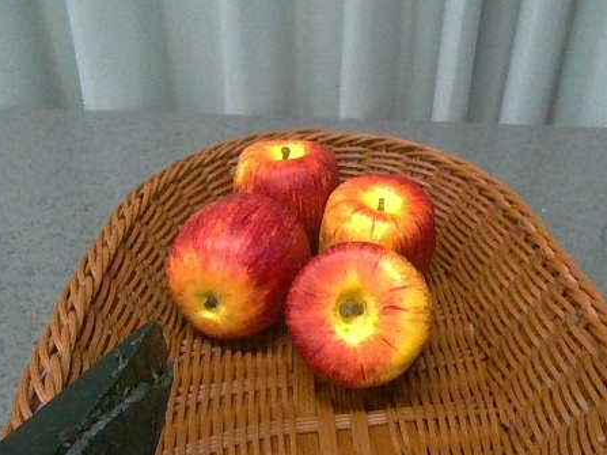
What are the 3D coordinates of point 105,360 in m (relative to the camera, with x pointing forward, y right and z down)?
(0.087, -0.031, 0.021)

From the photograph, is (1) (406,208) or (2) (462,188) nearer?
(1) (406,208)

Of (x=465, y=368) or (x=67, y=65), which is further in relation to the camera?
(x=67, y=65)

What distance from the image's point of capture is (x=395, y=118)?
660 millimetres

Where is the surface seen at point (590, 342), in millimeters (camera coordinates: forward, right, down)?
(225, 123, 50)

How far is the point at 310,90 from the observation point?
2.162 feet

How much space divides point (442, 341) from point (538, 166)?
0.302 m

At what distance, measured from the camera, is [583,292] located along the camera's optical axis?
24.3cm

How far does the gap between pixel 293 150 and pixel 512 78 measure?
376 mm

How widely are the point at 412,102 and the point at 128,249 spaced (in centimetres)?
45.0

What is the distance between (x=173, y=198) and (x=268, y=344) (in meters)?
0.116

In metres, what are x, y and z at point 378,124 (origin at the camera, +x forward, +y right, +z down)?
(0.630, 0.088, -0.121)

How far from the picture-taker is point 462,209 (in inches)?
13.62

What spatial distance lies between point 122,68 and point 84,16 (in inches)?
2.57

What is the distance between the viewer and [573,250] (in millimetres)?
394

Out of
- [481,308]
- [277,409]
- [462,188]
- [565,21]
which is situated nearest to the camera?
[277,409]

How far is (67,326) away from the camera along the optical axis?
0.754 ft

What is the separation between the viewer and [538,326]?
0.846ft

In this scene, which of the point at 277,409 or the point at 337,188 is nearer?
the point at 277,409

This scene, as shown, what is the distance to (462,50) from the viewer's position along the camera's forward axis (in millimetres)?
587

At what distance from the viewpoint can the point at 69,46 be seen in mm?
657

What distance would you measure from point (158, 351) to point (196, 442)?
17.0 centimetres

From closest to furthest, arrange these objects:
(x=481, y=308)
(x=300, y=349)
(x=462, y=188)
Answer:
(x=300, y=349) < (x=481, y=308) < (x=462, y=188)
